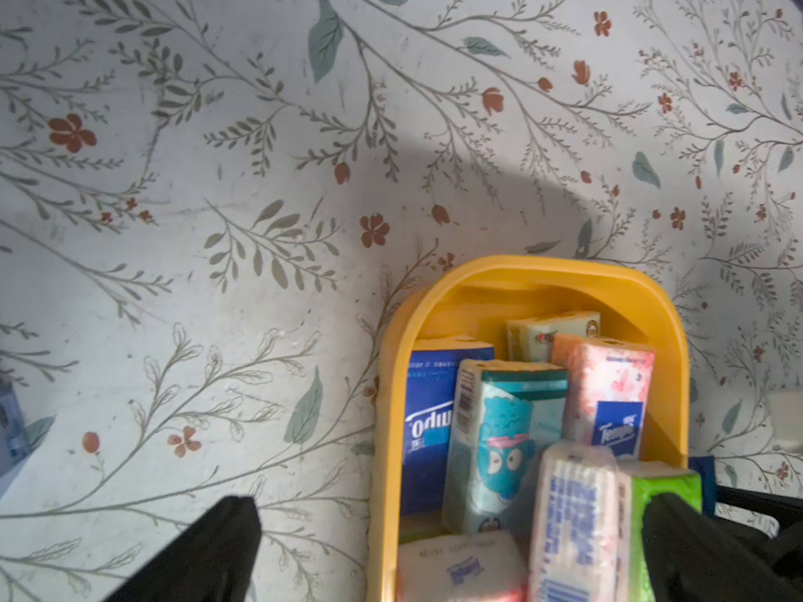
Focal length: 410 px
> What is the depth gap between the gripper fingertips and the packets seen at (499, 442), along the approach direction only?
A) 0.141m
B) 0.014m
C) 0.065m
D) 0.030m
C
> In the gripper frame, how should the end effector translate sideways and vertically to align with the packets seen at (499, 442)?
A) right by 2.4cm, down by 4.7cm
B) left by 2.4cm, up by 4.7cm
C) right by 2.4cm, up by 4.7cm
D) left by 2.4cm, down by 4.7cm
A
